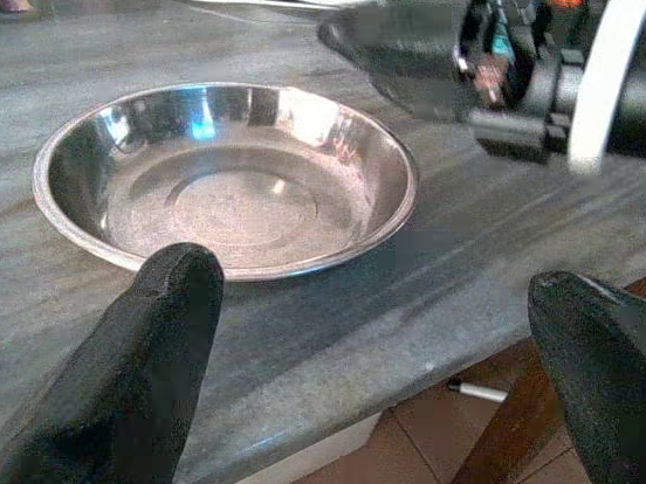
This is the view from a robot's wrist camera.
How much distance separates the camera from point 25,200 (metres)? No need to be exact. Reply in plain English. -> Along the camera's viewing axis, point 25,200 is 0.21 m out.
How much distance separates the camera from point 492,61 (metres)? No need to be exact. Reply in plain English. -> Along the camera's viewing axis, point 492,61 is 0.15 m out.
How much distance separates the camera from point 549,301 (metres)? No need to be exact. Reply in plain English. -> Along the camera's viewing axis, point 549,301 is 0.09 m out.
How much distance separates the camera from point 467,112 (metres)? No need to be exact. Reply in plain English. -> Along the camera's viewing axis, point 467,112 is 0.17 m out.
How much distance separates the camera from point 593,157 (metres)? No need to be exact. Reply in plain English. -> Along the camera's viewing axis, point 593,157 is 0.14 m out.
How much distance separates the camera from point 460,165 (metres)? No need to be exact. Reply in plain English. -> Along the camera's viewing axis, point 460,165 is 0.27 m out.
